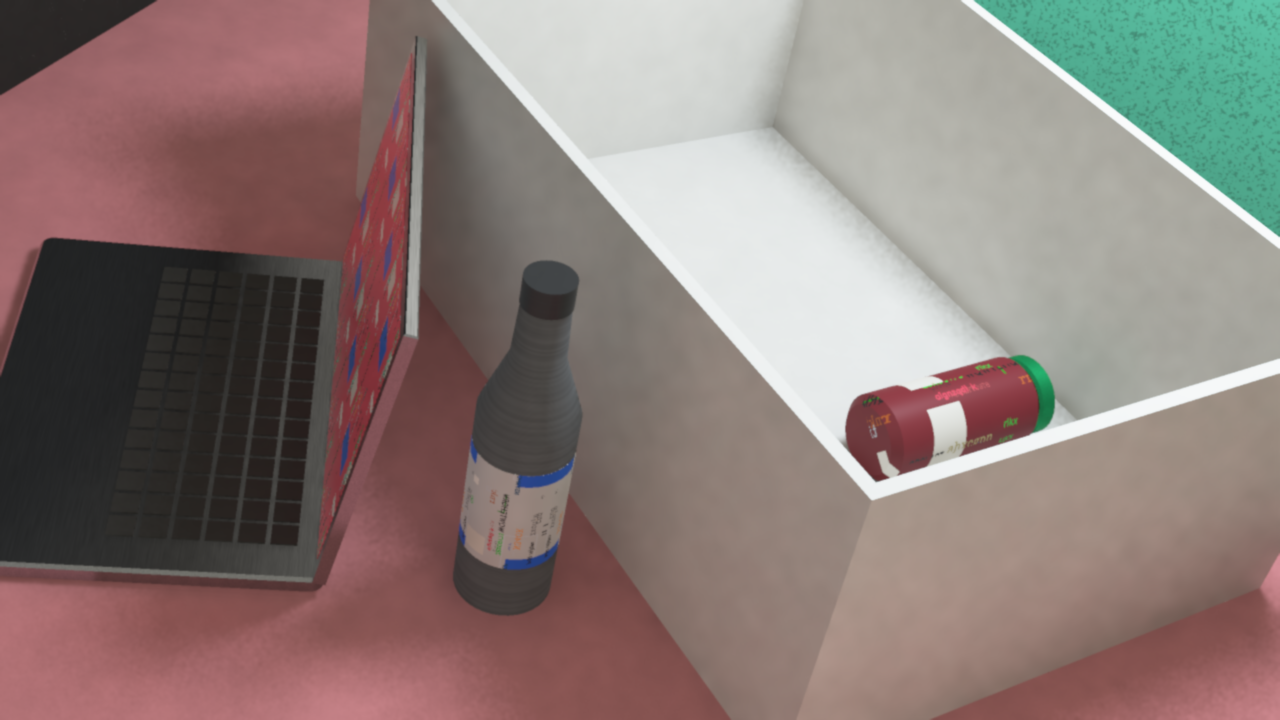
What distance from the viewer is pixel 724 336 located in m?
0.906

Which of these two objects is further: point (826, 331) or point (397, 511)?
point (826, 331)

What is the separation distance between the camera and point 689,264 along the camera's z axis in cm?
132.7

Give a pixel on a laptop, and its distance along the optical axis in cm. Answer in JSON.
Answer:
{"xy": [210, 394], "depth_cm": 111.1}

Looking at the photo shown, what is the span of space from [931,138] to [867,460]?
30.6cm

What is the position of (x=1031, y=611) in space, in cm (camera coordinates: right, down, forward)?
(22.7, 14.6, 99.1)

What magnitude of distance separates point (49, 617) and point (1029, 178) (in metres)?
0.732

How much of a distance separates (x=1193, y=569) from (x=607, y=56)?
0.601 meters

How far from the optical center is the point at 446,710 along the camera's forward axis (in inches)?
37.77

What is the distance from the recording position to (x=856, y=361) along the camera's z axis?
49.85 inches

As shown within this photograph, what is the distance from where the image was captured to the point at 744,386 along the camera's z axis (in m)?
0.900

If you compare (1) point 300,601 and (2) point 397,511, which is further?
(2) point 397,511

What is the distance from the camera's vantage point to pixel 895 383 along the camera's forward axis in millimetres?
1253

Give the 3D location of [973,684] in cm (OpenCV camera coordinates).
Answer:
(19.8, 19.2, 101.3)

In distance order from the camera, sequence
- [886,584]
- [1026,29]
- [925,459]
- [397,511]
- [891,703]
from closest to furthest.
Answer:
[886,584] < [891,703] < [397,511] < [925,459] < [1026,29]

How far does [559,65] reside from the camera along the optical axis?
134.2 centimetres

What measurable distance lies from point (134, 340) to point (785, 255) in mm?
508

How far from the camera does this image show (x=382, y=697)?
959 millimetres
